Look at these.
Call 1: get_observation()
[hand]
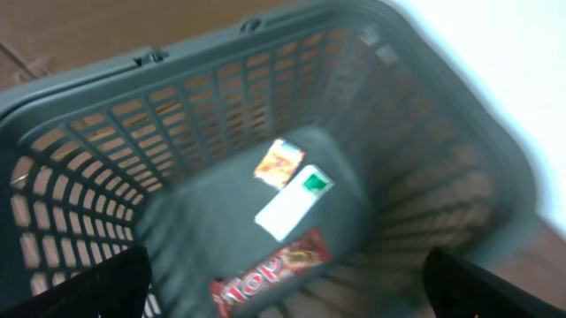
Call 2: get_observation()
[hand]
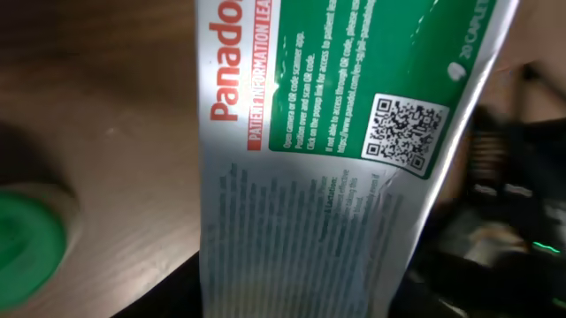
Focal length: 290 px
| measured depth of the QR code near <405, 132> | 5 cm. |
